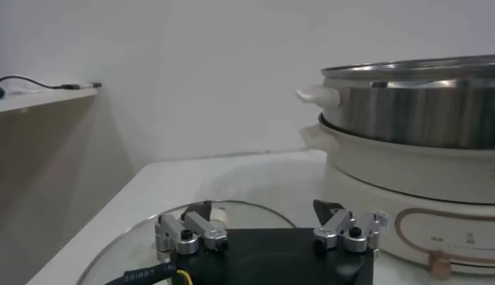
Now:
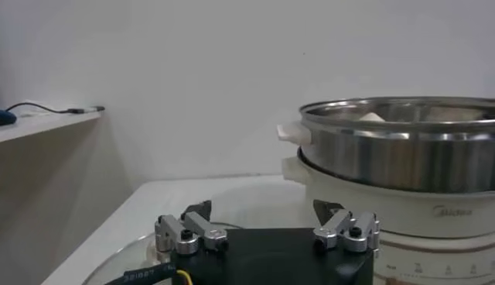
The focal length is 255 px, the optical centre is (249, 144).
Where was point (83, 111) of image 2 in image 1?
[79, 87]
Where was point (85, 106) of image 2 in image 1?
[80, 82]
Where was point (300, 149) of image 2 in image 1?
[322, 115]
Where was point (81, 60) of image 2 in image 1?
[73, 31]
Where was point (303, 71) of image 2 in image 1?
[315, 39]
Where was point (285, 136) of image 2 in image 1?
[308, 98]
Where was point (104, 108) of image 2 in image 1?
[100, 85]
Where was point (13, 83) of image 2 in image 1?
out of view
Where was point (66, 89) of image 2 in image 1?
[59, 64]
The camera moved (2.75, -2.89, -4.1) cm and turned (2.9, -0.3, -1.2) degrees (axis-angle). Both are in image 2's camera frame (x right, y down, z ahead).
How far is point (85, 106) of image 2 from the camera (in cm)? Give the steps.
Match in image 1: (80, 82)
Lens distortion: small
With the camera's turn undone = (80, 82) rotated by (-2.9, 0.3, 1.2) degrees = (85, 92)
Disparity in y = 92 - 106 = -14 px
Pixels from centre = 92 - 144 = -52 px
Depth = (focal length × move down - pixels from centre × move ahead) / disparity = (255 × (-2.89) - (-52) × (-4.1)) / (-14) = (-736.95 - 213.2) / (-14) = -950.15 / (-14) = 67.9 cm
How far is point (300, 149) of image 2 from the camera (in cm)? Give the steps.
Match in image 1: (322, 115)
Lens distortion: small
With the camera's turn undone = (322, 115) rotated by (-2.9, 0.3, 1.2) degrees = (324, 130)
Disparity in x = 324 - 300 = 24 px
Pixels from centre = 324 - 249 = 75 px
Depth = (focal length × move right - pixels from centre × move ahead) / disparity = (255 × 2.75 - 75 × (-4.1)) / 24 = (701.25 - (-307.5)) / 24 = 1008.75 / 24 = 42.0 cm
